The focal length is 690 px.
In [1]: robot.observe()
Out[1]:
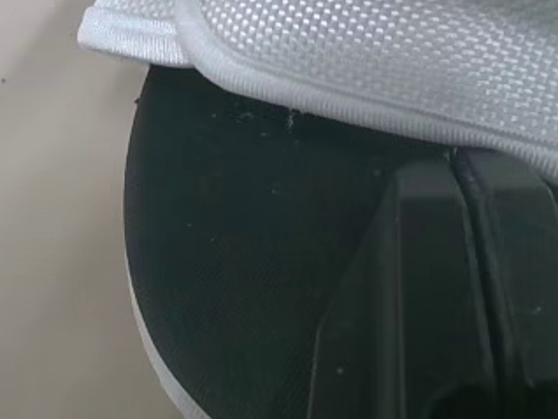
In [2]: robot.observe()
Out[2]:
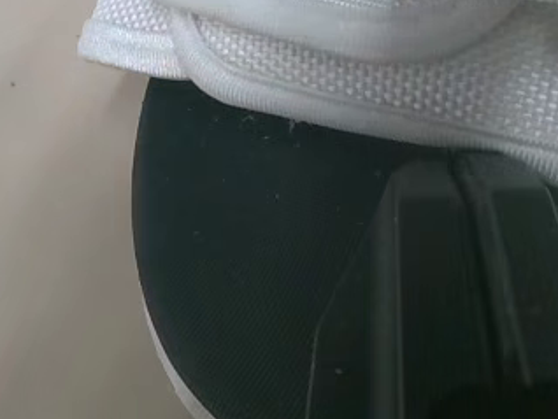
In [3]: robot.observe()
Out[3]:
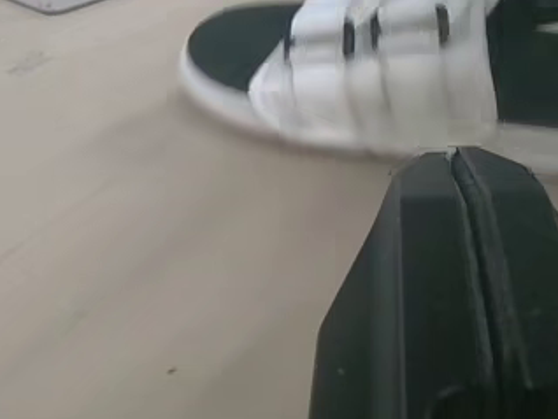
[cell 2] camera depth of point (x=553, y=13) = 80 millimetres
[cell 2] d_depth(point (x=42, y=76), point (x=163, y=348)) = 36 millimetres
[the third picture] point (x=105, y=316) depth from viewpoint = 243 millimetres
